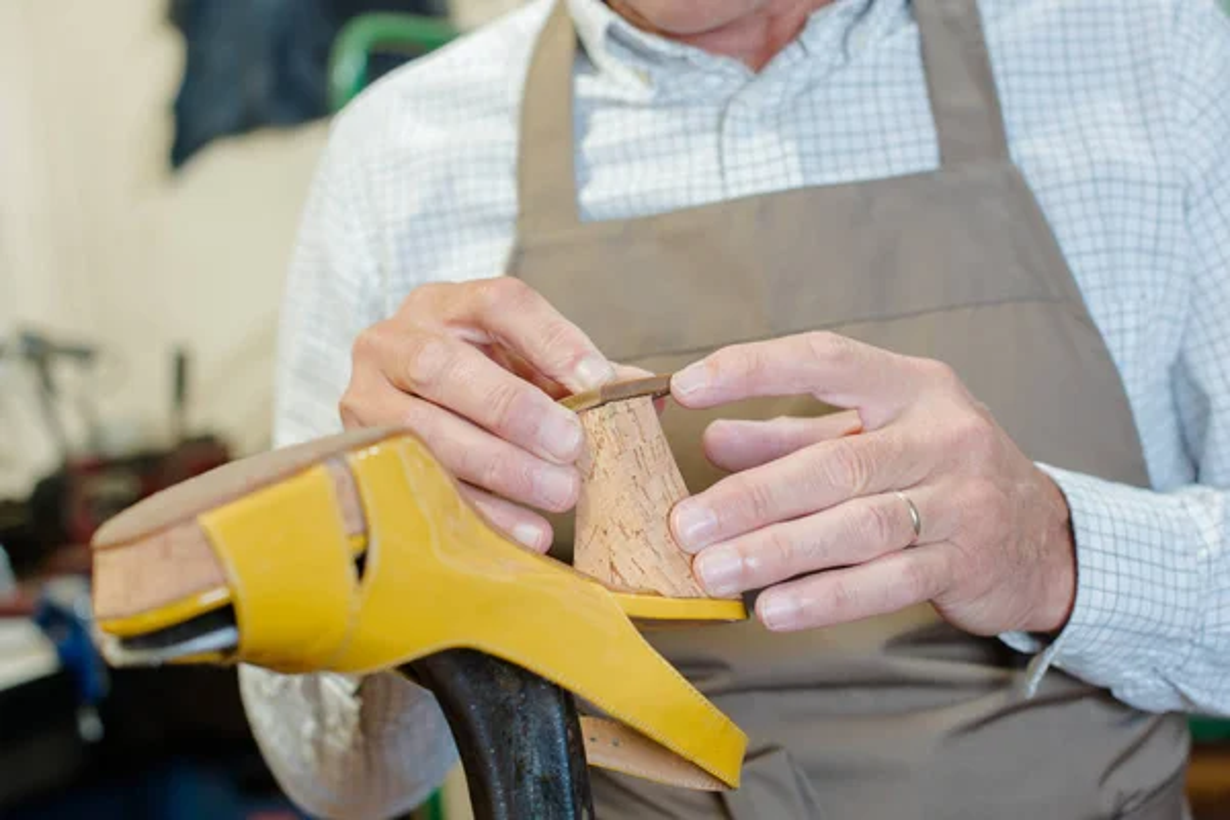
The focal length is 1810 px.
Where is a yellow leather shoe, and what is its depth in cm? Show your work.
Pixel: (396, 597)
Opposite edges: (119, 517), (741, 732)
Size in the image = √((741 − 119)² + (732 − 517)²) = 658 px
True size ≈ 20.7 cm
Depth = focal length × true size ÷ size in the image = 1810 × 20.7 ÷ 658 = 56.9 cm
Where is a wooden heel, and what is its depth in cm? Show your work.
Pixel: (630, 493)
Opposite edges: (616, 384), (642, 591)
Size in the image = √((642 − 616)² + (591 − 384)²) = 209 px
True size ≈ 7.9 cm
Depth = focal length × true size ÷ size in the image = 1810 × 7.9 ÷ 209 = 68.4 cm
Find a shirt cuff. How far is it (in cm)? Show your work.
Pixel: (1120, 589)
Opposite edges: (1105, 687), (1136, 488)
Size in the image = √((1136 − 1105)² + (687 − 488)²) = 201 px
True size ≈ 8.8 cm
Depth = focal length × true size ÷ size in the image = 1810 × 8.8 ÷ 201 = 79.2 cm
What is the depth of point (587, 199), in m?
0.933
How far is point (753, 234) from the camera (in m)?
0.880
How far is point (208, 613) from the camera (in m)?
0.548
